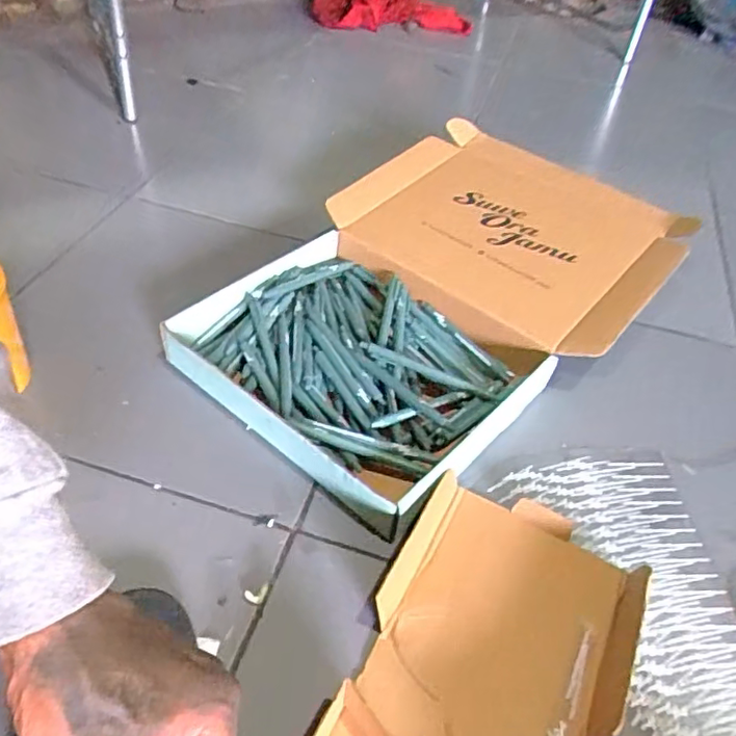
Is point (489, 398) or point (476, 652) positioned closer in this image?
point (476, 652)

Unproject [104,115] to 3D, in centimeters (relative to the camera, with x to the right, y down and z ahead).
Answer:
(-42.5, -40.6, 100.4)

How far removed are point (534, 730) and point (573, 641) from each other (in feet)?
0.235

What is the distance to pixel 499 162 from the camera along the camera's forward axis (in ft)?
2.621

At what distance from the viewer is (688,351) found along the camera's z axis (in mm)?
681

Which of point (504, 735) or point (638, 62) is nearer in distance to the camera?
point (504, 735)

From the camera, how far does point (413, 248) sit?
714 mm

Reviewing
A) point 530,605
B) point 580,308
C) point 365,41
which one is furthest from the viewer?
point 365,41

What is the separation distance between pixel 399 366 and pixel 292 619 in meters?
0.256

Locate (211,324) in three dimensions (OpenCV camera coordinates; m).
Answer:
(-0.160, -0.044, 0.636)

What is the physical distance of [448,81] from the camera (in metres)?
1.341

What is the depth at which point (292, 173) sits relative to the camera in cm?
131.3

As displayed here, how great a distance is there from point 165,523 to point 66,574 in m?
0.279

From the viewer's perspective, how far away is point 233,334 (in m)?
0.626

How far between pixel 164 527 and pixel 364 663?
19.6cm

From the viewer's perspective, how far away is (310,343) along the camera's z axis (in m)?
0.630

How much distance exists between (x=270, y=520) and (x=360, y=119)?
3.262ft

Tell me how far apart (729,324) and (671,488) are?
0.257 metres

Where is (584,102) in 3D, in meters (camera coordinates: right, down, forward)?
(0.505, -0.619, 1.451)

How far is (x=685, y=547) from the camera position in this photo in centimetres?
52.9

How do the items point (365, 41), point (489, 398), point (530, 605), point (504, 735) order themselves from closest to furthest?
1. point (504, 735)
2. point (530, 605)
3. point (489, 398)
4. point (365, 41)

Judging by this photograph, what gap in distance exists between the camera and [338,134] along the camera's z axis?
129.8cm
